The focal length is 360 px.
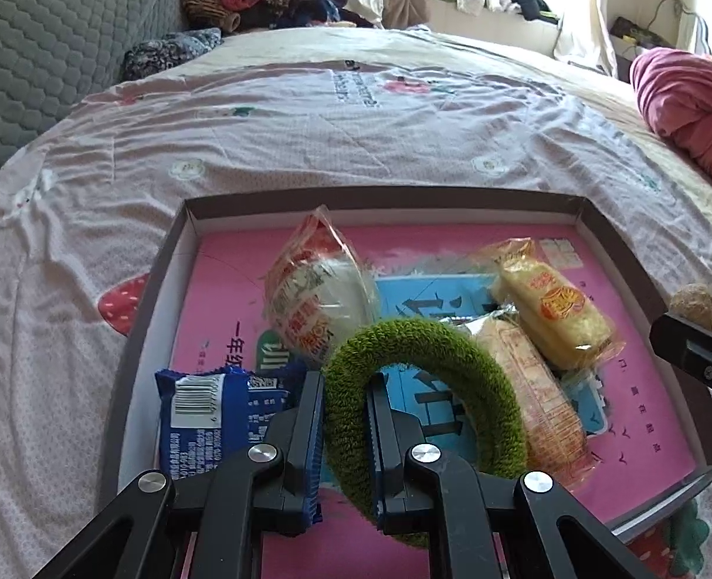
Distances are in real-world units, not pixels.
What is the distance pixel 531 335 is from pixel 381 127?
27.4cm

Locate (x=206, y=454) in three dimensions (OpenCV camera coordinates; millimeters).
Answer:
(-59, 66, 125)

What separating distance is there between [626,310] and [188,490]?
274 millimetres

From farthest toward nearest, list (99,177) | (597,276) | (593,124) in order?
(593,124)
(99,177)
(597,276)

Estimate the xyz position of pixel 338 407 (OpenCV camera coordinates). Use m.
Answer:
(-0.005, 0.034, 0.101)

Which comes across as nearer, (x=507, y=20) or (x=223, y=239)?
(x=223, y=239)

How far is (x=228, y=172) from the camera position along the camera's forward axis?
0.962ft

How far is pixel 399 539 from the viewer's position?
9.7 centimetres

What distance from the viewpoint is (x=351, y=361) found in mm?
106

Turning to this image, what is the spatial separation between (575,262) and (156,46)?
3.725 ft

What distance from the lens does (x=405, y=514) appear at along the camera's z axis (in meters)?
0.062

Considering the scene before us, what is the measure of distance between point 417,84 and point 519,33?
8.170ft

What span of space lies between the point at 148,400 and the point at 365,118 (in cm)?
35.2

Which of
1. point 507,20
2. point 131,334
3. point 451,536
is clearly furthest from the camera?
point 507,20

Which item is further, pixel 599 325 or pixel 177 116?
pixel 177 116

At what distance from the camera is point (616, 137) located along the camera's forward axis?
0.443 m

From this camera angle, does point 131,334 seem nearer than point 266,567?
No

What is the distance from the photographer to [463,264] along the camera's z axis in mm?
236

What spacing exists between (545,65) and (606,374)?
120.3 centimetres

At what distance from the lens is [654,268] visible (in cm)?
24.1

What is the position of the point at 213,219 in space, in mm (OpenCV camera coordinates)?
(-100, -50, 238)

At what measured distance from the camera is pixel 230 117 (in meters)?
0.384

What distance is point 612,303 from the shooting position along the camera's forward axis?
0.702 feet
